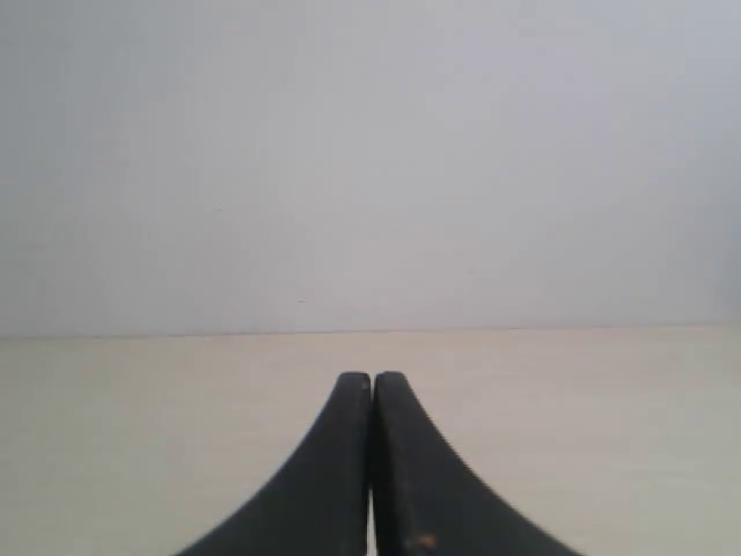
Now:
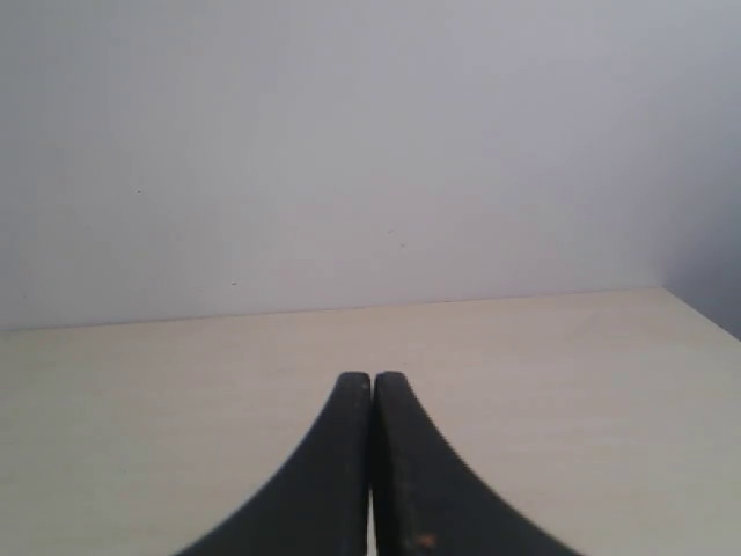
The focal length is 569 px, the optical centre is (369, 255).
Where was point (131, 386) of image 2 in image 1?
[199, 395]
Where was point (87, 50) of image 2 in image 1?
[173, 75]
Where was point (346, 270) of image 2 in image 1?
[409, 291]
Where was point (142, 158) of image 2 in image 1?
[219, 176]
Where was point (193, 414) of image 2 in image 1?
[257, 426]
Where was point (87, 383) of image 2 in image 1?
[158, 391]
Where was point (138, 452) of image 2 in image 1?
[204, 461]
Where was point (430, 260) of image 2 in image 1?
[494, 284]
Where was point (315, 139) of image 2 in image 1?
[383, 161]
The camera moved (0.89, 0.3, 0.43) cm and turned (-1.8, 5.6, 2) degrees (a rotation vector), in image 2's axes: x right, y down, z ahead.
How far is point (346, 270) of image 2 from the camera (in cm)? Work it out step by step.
In image 1: (409, 291)
Lens distortion: small
Corrected for the turn = (409, 291) rotated by (1.8, -5.6, -2) degrees = (354, 273)
Shift in x = 354 - 346 = 8 px, too small to triangulate
Depth by eye ≈ 67.8 cm
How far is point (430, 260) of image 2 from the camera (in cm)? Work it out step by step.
In image 1: (494, 284)
Lens distortion: small
Corrected for the turn = (494, 284) rotated by (1.8, -5.6, -2) degrees = (437, 262)
Shift in x = 437 - 430 = 7 px, too small to triangulate
Depth by eye ≈ 67.5 cm
